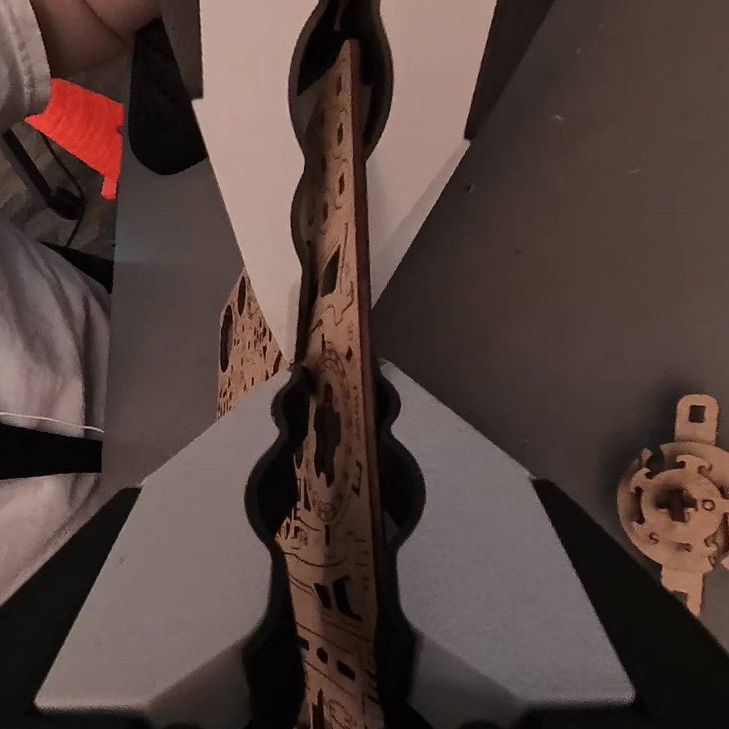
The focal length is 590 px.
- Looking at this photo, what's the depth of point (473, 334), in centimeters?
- Point (473, 334) lies at roughly 20.3 centimeters from the camera.
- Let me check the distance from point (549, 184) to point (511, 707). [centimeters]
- The actual distance between point (549, 184) and point (511, 707) is close to 17.2 centimeters.
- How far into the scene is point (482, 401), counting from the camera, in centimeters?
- In camera coordinates, point (482, 401) has a depth of 19.5 centimeters.
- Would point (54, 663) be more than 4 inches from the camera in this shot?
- no
